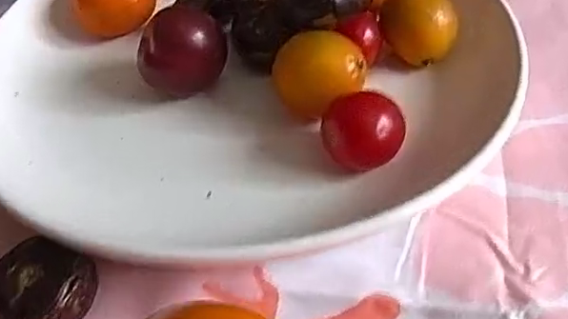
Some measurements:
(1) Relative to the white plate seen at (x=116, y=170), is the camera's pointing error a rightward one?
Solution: yes
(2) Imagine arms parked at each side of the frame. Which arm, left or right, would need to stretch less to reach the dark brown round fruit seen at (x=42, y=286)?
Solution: left
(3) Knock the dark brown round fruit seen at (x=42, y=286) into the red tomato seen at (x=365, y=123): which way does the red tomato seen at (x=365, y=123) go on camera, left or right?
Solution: right
